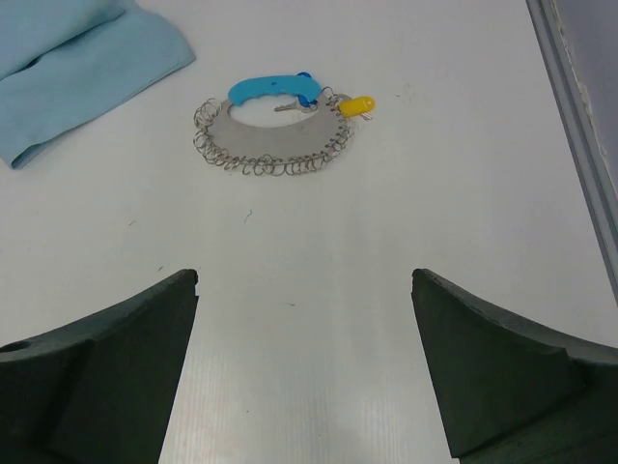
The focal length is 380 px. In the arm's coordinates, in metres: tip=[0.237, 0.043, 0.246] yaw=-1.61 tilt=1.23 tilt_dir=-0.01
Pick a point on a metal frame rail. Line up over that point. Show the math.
Metal frame rail: pixel (575, 126)
Going straight down, the gripper lands at: (327, 331)
Gap right in the image ≈ 0.292 m
Gap up in the image ≈ 0.226 m
Image right, in the arm's axes = (cos(yaw), sin(yaw)) = (cos(-1.61), sin(-1.61)) = (-0.039, -0.999)
Image up, in the arm's axes = (-sin(yaw), cos(yaw)) = (0.999, -0.039)
Move = gap right × image right + gap up × image up = 0.292 × (-0.039, -0.999) + 0.226 × (0.999, -0.039) = (0.214, -0.301) m
Target = tip + move = (0.237, 0.043) + (0.214, -0.301) = (0.451, -0.258) m
Length of the move = √(0.214² + (-0.301)²) = 0.369 m
Already lined up (within 0.02 m)? 0.369 ≥ 0.02, so no
